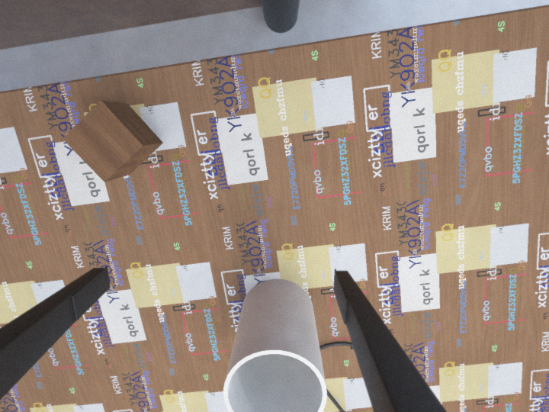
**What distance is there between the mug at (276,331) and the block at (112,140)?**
0.191 m

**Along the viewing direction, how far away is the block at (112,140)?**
0.250 m

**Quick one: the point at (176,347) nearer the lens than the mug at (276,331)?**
Nope

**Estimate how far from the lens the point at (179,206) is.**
0.307 m

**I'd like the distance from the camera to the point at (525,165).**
0.290 m

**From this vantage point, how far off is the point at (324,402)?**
0.229 m

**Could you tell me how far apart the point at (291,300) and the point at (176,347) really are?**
0.148 m

